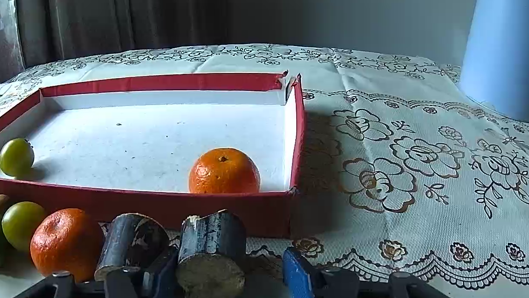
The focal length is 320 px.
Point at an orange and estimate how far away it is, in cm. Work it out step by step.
Position in the image: (224, 171)
Endpoints: (190, 170), (258, 170)
Apparent size = 258 - 190 = 68 px
Real size: about 4.0 cm
Depth = focal length * real size / apparent size = 320 * 4.0 / 68 = 18.8 cm
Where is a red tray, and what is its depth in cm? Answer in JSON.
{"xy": [115, 197], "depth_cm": 17.3}
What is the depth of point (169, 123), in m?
0.304
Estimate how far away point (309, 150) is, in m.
0.255
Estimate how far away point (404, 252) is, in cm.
16.4
